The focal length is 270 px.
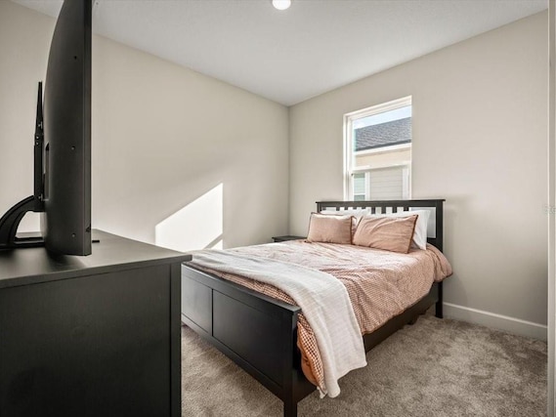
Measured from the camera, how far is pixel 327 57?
2.86 m

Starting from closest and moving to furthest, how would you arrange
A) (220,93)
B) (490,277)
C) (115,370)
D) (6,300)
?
(6,300)
(115,370)
(490,277)
(220,93)

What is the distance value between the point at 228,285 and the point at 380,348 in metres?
1.29

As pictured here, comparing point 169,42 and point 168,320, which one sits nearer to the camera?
point 168,320

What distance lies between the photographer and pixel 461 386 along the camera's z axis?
159 cm

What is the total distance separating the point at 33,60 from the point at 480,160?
12.9 ft

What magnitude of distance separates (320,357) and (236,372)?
764 millimetres

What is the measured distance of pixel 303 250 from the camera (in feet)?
8.47

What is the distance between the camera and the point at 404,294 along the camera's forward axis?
190 centimetres

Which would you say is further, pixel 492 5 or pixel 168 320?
pixel 492 5

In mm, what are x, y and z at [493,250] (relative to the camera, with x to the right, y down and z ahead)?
(1950, 379, 2435)

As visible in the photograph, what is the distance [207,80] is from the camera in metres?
3.33

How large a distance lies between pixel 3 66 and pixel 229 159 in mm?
2125

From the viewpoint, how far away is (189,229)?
3.17 meters

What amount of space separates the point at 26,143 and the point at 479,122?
389cm

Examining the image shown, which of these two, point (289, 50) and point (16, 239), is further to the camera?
point (289, 50)

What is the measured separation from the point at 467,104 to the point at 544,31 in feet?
2.23

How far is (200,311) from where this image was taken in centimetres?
189

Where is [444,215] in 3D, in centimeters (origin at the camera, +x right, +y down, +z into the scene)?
(167, 7, 271)

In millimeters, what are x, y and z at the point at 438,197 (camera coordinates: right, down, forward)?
(1629, -109, 2744)

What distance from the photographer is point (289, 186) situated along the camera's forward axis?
4335 mm

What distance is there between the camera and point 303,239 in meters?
3.47

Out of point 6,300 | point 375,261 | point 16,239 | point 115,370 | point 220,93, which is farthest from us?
point 220,93
